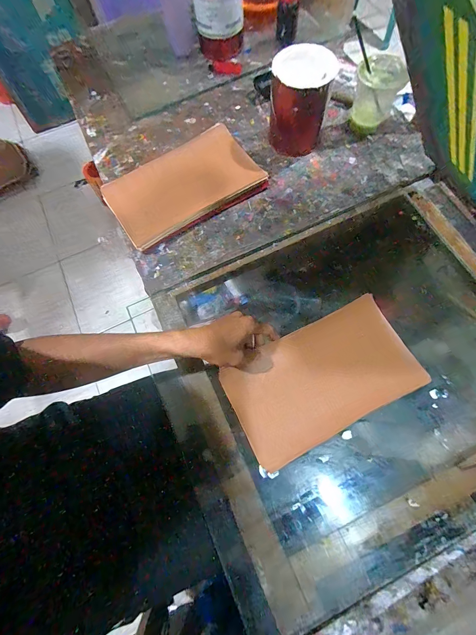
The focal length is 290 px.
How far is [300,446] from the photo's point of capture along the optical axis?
1.356ft

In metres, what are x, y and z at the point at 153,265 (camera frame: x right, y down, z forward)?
(-0.153, -0.094, 0.534)

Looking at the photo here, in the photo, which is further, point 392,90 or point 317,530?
point 392,90

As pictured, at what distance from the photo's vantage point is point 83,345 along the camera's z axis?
15.16 inches

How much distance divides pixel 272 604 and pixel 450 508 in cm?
26.5

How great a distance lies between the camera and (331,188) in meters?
0.570

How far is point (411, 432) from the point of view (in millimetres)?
430

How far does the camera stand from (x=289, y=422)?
1.404 ft

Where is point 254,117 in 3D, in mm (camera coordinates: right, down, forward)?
(36, -435, 641)

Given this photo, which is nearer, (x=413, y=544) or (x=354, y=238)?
(x=413, y=544)

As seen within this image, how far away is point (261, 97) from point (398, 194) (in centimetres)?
36.9

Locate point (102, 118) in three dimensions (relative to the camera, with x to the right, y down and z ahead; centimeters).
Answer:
(-30.3, -44.6, 65.9)

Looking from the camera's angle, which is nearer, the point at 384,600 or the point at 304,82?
the point at 384,600

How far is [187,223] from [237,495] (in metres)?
0.461

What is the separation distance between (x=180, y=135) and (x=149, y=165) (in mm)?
134

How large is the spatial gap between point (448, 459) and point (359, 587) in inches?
8.11

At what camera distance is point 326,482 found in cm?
41.3

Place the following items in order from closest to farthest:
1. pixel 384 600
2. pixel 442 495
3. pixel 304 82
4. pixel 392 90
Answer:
pixel 384 600
pixel 442 495
pixel 304 82
pixel 392 90

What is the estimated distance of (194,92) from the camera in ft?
2.177

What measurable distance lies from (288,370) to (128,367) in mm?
230

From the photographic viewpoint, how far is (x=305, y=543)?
1.281 ft

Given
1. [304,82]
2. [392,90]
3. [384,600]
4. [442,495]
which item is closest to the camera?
[384,600]

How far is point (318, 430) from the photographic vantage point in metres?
0.414
